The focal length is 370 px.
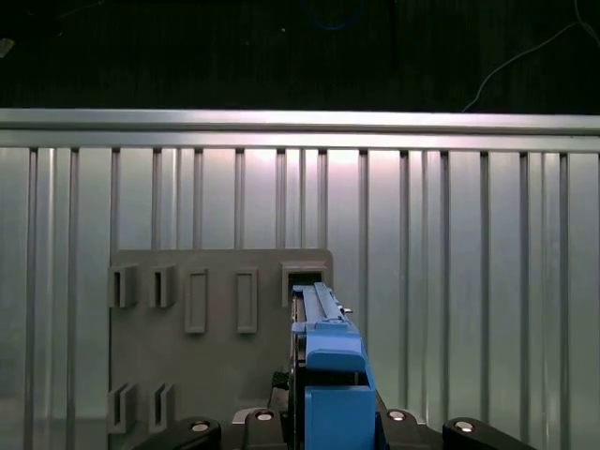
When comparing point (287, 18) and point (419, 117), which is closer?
point (419, 117)

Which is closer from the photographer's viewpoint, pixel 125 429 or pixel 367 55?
pixel 125 429

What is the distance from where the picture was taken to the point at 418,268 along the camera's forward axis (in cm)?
35.7

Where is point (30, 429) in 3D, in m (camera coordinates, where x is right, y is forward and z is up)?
(-0.255, 0.347, -0.189)

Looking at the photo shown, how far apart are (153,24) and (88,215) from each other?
1.02 m

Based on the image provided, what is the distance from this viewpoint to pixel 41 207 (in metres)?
0.35

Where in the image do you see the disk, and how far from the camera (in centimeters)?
(326,370), 10.8 centimeters

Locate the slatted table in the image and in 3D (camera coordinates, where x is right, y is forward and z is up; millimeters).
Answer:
(470, 282), at (165, 358, -51)

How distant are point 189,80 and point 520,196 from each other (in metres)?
1.03

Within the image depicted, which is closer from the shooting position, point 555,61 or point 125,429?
point 125,429

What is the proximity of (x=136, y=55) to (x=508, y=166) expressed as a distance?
1134mm

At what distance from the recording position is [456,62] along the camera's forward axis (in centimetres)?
113.7

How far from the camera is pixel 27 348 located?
34.7 centimetres

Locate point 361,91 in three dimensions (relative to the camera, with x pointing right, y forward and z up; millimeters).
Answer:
(185, 1124, 421)

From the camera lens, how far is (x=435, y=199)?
357 millimetres

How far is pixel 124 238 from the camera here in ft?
1.15

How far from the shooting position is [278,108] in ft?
3.68

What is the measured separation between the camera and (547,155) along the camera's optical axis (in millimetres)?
360

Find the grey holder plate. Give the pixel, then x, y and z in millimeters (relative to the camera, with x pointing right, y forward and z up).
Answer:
[217, 356], at (-77, 343, -118)

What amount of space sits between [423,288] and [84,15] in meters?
1.30
